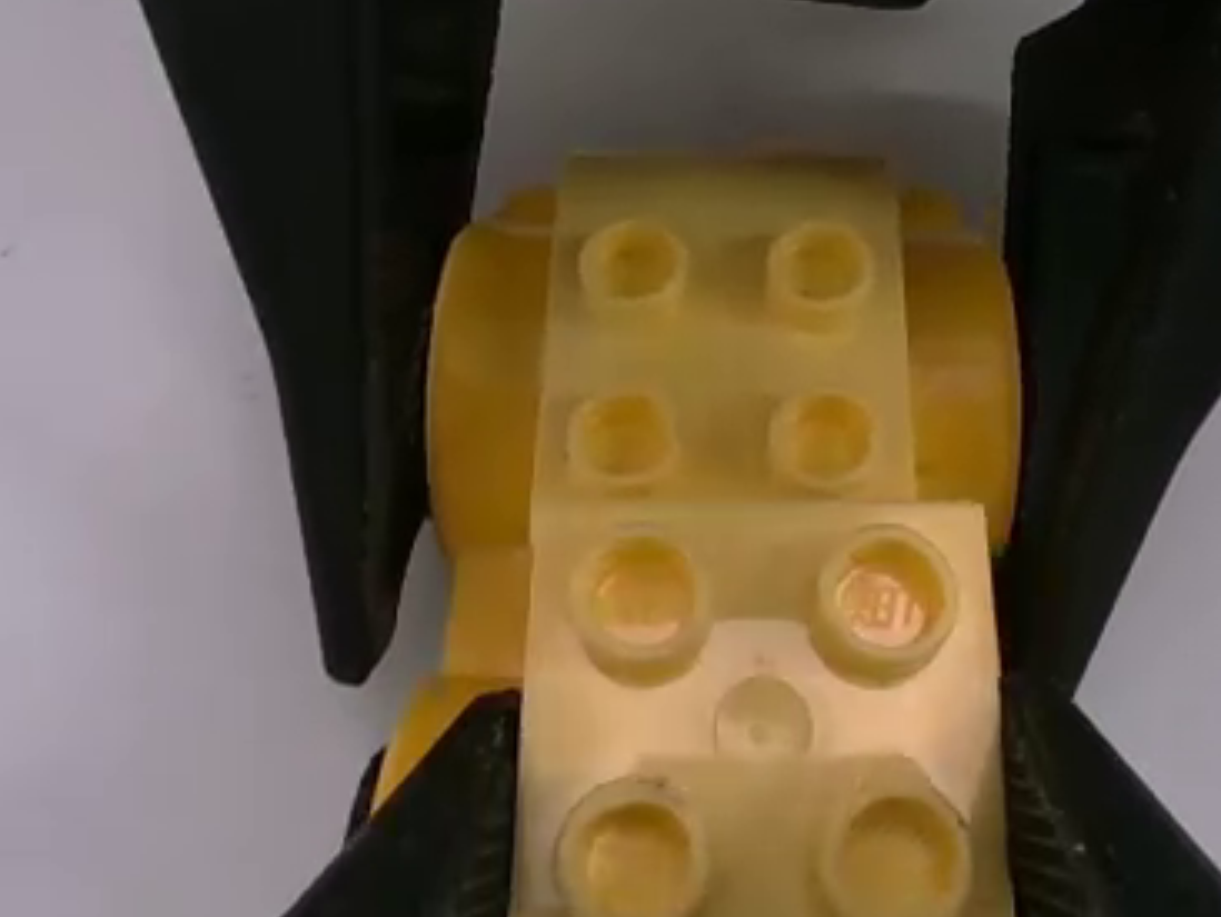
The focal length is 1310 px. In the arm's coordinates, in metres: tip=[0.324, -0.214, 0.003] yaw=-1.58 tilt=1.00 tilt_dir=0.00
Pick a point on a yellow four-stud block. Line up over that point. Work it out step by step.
Yellow four-stud block: pixel (762, 815)
Spot straight below the gripper: (779, 761)
Offset right in the picture ≈ -0.001 m
Offset up in the picture ≈ -0.006 m
Picture right, in the arm's axes = (cos(yaw), sin(yaw)) = (cos(-1.58), sin(-1.58)) = (-0.009, -1.000)
Picture up, in the arm's axes = (-sin(yaw), cos(yaw)) = (1.000, -0.009)
Move = offset right · picture right + offset up · picture up = -0.001 · (-0.009, -1.000) + (-0.006) · (1.000, -0.009) = (-0.006, 0.001) m
New position = tip + move = (0.324, -0.214) + (-0.006, 0.001) = (0.318, -0.213) m
Distance to move = √((-0.006)² + 0.001²) = 0.006 m
Lined up before the move (within 0.02 m)? 0.006 < 0.02, so yes
